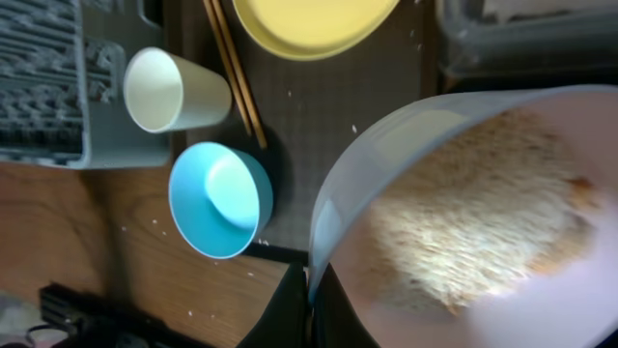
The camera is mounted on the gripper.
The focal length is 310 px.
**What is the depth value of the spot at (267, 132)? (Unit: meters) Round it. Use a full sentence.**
The distance from the camera to the spot at (267, 132) comes out to 0.33m.

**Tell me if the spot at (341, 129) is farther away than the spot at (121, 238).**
no

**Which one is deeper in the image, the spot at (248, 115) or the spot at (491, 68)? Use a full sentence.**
Depth comparison of the spot at (491, 68) and the spot at (248, 115): the farther is the spot at (248, 115).

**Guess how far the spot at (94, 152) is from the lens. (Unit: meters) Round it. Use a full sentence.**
The camera sees the spot at (94, 152) at a depth of 0.32m.

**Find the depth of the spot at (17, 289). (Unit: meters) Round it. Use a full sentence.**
The distance from the camera to the spot at (17, 289) is 0.64m.

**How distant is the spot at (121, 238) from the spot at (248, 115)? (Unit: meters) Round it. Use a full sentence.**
The actual distance between the spot at (248, 115) and the spot at (121, 238) is close to 0.30m.

